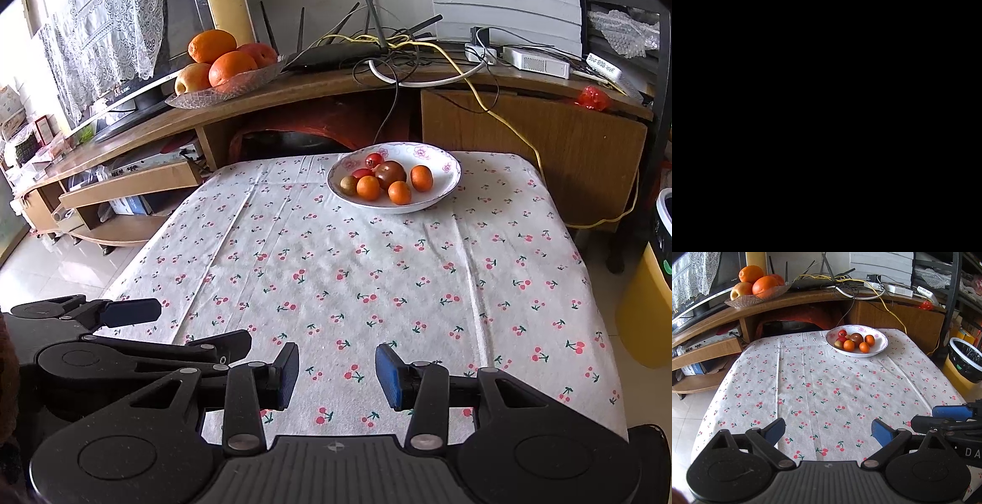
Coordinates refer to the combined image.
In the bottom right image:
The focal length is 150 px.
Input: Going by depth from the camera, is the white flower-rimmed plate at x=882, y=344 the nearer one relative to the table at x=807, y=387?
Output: no
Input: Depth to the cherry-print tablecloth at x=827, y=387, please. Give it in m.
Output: The camera sees the cherry-print tablecloth at x=827, y=387 at a depth of 0.284 meters.
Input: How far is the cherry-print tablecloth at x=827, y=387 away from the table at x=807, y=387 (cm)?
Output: From the cherry-print tablecloth at x=827, y=387 to the table at x=807, y=387 it is 3.8 centimeters.
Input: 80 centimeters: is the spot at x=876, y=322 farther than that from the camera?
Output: no
